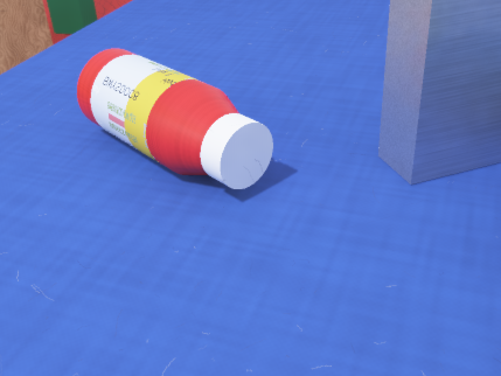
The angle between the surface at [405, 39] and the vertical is 0°.
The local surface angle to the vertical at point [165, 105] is 51°.
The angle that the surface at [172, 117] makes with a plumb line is 40°.
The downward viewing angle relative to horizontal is 33°.
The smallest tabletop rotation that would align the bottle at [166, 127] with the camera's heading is 40°.
